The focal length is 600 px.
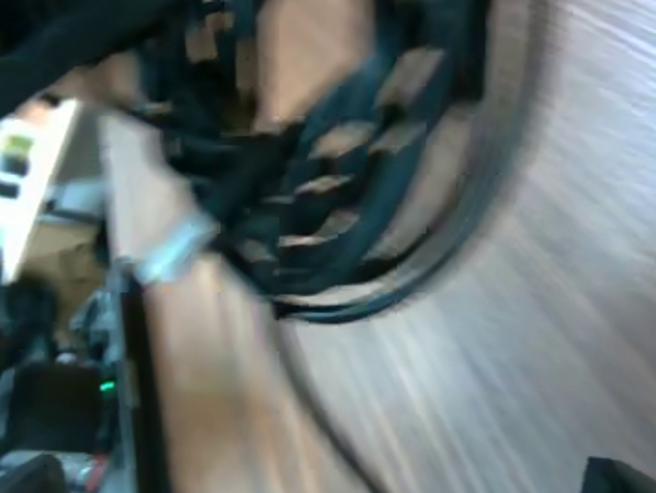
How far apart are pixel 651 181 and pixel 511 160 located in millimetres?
52

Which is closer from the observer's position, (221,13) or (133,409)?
(221,13)

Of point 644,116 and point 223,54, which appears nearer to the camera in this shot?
point 223,54

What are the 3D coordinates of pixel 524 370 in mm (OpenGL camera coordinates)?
(61, -38, -182)

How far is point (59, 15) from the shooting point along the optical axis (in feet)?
0.391

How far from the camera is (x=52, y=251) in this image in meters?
2.581

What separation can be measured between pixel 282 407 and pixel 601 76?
199 mm

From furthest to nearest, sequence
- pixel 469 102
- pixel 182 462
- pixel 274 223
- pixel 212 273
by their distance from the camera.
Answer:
pixel 212 273 > pixel 182 462 > pixel 274 223 > pixel 469 102

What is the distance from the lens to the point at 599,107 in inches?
7.22

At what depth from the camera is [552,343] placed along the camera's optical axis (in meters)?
0.177

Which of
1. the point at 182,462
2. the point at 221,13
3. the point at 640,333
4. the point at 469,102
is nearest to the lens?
the point at 469,102

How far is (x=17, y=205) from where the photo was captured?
247.4 centimetres

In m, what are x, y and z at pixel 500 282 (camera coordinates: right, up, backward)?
(0.058, -0.012, -0.199)

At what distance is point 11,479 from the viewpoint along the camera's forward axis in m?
0.080

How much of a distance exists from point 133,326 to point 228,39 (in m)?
0.382

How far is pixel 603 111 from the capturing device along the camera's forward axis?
0.182m

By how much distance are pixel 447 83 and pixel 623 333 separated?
0.115 m

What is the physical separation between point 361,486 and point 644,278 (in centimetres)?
13.2

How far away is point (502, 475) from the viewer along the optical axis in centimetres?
17.9

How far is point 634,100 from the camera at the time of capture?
17.5 cm

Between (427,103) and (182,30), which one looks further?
(182,30)

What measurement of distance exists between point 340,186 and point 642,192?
0.111 metres

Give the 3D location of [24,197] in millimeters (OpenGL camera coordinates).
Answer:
(-1194, 190, -2357)
